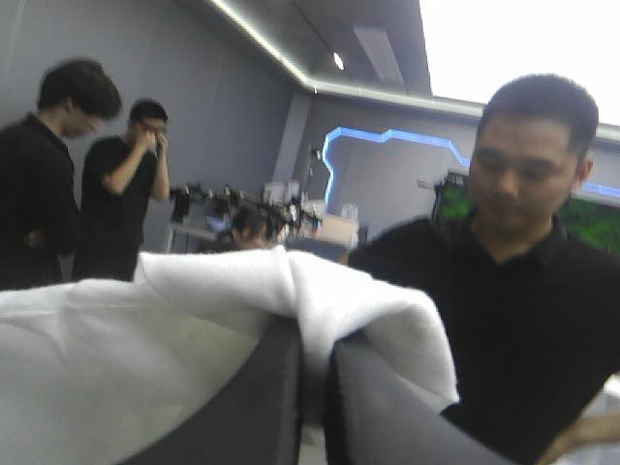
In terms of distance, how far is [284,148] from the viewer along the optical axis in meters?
3.961

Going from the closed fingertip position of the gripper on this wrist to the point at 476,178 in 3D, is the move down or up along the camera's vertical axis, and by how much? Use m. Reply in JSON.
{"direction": "up", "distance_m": 0.072}

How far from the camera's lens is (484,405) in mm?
636

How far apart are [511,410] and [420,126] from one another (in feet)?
10.370

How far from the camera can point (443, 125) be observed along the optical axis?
3548 millimetres

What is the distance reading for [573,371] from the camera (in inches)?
23.51

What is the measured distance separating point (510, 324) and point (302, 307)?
590 millimetres

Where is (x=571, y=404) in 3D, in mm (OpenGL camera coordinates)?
(331, -246, -610)

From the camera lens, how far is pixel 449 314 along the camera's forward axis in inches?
25.68

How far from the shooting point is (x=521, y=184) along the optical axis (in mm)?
566

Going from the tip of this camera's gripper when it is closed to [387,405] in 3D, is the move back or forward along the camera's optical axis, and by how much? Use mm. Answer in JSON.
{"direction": "back", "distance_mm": 47}

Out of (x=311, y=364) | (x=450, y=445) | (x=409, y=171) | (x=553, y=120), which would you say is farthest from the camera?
(x=409, y=171)

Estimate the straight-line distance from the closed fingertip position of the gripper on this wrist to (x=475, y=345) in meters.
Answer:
0.577

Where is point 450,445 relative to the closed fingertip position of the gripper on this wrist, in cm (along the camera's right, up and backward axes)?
(1.7, 0.1, 5.9)

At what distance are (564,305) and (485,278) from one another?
0.095m

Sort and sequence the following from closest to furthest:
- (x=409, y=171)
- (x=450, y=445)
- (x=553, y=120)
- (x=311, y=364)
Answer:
(x=450, y=445) → (x=311, y=364) → (x=553, y=120) → (x=409, y=171)

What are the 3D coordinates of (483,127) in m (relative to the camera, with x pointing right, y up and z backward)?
(0.218, 0.103, -0.598)

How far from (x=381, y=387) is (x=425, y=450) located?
0.062 ft

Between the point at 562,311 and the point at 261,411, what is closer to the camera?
the point at 261,411

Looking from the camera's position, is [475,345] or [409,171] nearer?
[475,345]

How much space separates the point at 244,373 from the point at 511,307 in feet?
1.979

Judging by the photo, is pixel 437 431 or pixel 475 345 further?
pixel 475 345

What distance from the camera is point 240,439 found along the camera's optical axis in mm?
64

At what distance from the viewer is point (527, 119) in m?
0.546

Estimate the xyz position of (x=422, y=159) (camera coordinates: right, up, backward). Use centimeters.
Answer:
(84.4, 37.6, -354.8)

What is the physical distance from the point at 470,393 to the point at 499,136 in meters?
0.340

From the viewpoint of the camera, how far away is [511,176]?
1.858 feet
